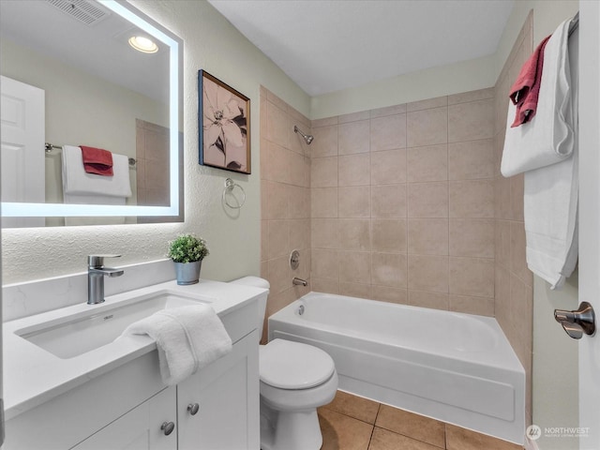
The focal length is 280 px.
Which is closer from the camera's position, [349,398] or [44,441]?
[44,441]

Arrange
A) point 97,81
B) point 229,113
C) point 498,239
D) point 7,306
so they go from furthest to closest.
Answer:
point 498,239
point 229,113
point 97,81
point 7,306

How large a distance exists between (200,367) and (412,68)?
256 cm

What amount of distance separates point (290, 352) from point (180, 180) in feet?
3.72

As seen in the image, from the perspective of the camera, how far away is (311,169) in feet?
9.11

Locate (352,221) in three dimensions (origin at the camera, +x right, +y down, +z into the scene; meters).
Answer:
(0.49, -0.03, 2.61)

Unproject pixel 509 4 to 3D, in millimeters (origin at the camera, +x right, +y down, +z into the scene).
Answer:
(1206, -1271, 1606)

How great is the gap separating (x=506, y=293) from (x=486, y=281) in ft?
1.19

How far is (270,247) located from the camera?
2.13 m

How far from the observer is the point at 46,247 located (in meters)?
0.96

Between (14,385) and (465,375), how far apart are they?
73.9 inches

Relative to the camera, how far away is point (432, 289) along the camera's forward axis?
91.0 inches

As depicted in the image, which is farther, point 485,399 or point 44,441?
point 485,399

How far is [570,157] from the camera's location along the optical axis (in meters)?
0.87

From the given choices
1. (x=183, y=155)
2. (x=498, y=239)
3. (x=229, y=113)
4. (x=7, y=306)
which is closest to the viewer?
(x=7, y=306)

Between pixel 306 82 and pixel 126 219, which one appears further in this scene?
pixel 306 82

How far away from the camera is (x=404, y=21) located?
1.74 meters

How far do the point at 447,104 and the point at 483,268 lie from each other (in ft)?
4.34

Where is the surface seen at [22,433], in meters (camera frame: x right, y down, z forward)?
(-0.52, 0.39, 0.52)

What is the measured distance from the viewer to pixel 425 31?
1.83 m

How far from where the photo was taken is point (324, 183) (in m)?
2.72

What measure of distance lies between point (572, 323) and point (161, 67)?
5.74ft

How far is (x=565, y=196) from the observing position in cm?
87
